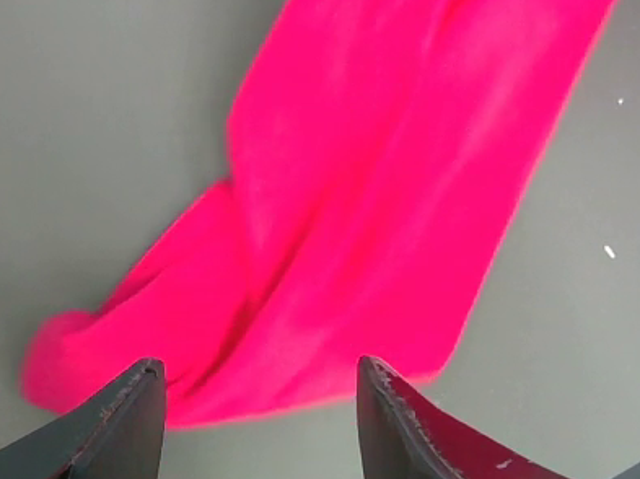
**is the pink shirt near (376, 193) sitting to the left of the fingers?
(a) No (b) Yes**
a

**Would the gripper's fingertips be past the pink shirt near (376, 193) after a 90 mm push forward?
(a) Yes (b) No**
b

